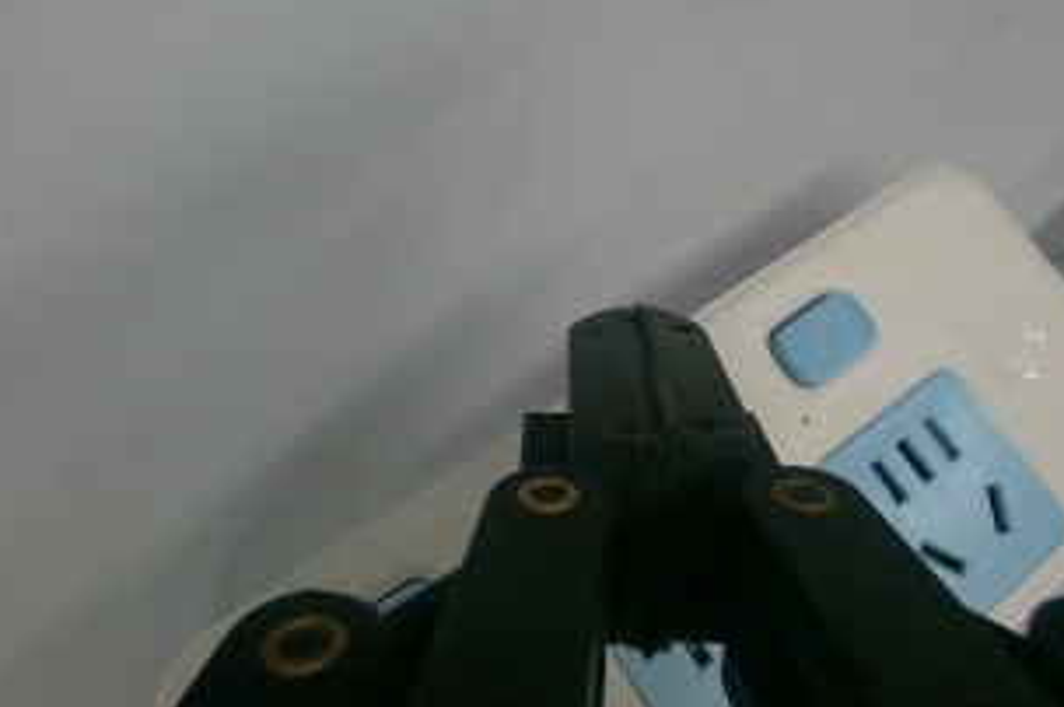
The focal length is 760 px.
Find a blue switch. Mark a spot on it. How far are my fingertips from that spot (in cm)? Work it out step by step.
Where the fingertips would meet: pixel (629, 365), depth ≈ 11.2 cm
Blue switch: pixel (820, 334), depth ≈ 13.0 cm
Ahead = object depth - fingertip depth = 13.0 - 11.2 = 1.8 cm
Right of the fingertips ≈ 3.4 cm
Down from the fingertips ≈ -0.4 cm
Total distance = sqrt(ahead^2 + right^2 + down^2) = sqrt(1.8^2 + 3.4^2 + (-0.4)^2) = 3.9 cm
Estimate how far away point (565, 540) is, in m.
0.066
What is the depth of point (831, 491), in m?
0.073
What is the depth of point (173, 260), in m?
0.148
